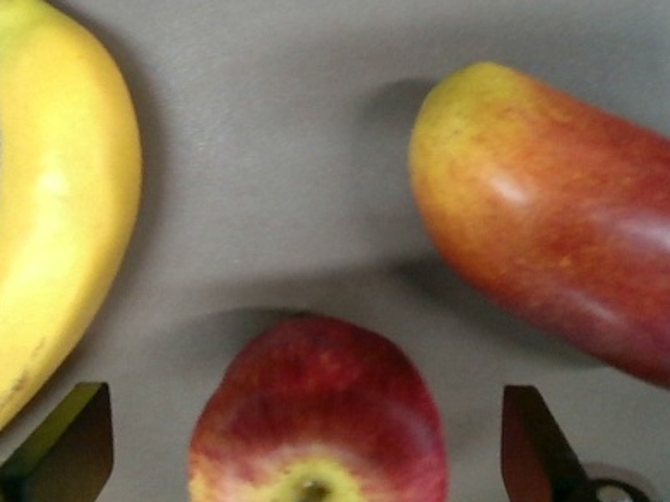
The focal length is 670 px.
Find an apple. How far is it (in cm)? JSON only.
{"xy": [317, 444], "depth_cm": 16.1}
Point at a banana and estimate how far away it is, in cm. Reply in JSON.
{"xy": [36, 286], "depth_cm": 18.7}
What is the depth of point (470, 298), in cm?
22.3
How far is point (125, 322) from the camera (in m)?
0.224
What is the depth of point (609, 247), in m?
0.164
